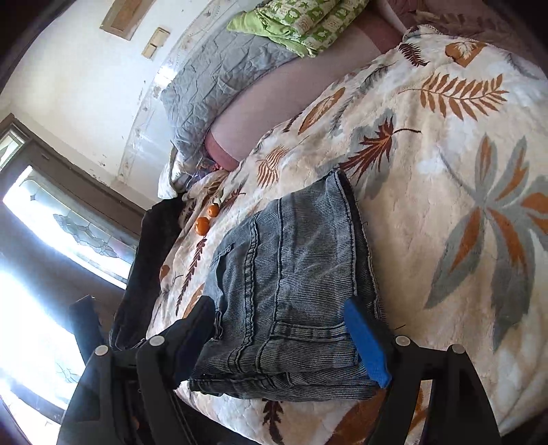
Prompt: The spot at pixel 285,250 is how far from the camera? I need it in inches.
Response: Depth: 7.3 inches.

Prompt: The spot at pixel 248,129 is how far from the camera? I need it in inches.
Response: Depth: 24.5 inches.

Prompt: The spot at pixel 231,135 is how far from the camera? I need it in inches.
Response: Depth: 25.6 inches.

